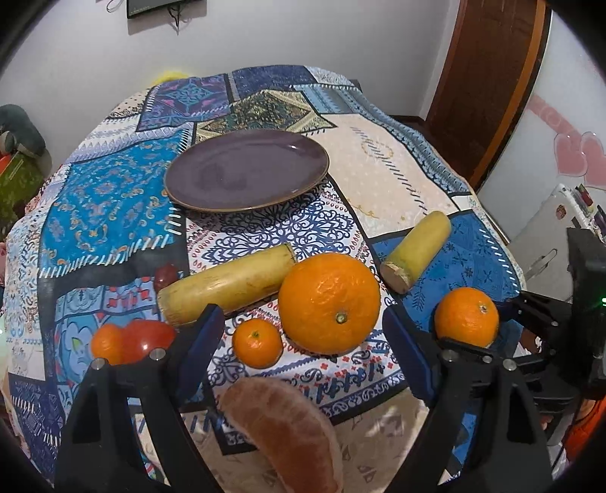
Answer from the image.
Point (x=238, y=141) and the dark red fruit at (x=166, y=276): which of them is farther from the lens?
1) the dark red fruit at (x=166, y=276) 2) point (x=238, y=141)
2
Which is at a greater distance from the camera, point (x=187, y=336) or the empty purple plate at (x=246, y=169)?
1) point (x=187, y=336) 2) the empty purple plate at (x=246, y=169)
2
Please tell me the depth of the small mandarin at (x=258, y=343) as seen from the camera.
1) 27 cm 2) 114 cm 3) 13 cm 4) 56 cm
3
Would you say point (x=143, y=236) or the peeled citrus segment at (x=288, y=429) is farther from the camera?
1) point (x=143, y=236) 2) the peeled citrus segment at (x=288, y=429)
1
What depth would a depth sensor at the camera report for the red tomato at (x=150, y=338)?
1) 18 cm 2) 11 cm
2
